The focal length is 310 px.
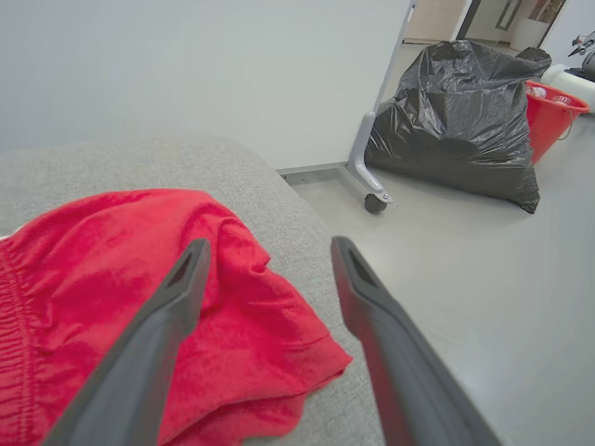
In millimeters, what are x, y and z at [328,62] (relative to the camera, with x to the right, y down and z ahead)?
(75, -399, 769)

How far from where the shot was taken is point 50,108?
52.6 centimetres

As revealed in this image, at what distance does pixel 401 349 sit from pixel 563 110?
1614 millimetres

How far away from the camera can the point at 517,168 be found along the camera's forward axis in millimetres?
1040

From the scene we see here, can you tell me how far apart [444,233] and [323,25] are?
2.201 feet

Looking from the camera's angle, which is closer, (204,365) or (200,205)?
(204,365)

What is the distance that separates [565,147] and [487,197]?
3.266 feet

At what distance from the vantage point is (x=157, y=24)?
0.54 m

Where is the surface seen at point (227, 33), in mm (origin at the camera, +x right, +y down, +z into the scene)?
(-144, -393, 612)

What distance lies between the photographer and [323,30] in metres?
0.71

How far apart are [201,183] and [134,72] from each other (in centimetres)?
44.4

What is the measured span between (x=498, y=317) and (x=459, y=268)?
0.15m

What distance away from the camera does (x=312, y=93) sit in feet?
2.65

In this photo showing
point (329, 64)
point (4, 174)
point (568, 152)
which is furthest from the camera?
point (568, 152)

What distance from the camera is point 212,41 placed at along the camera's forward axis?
60.7 centimetres

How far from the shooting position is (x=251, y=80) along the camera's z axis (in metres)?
0.70

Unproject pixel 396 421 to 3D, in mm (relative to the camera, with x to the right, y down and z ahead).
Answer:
(20, 40, 63)

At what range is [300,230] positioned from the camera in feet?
0.90

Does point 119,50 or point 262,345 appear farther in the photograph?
point 119,50

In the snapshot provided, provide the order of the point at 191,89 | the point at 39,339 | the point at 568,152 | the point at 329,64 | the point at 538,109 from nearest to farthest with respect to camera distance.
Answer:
the point at 39,339 < the point at 191,89 < the point at 329,64 < the point at 538,109 < the point at 568,152

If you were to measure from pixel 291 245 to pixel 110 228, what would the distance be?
0.450ft

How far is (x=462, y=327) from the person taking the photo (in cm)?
73.7

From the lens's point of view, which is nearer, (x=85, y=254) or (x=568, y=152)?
(x=85, y=254)
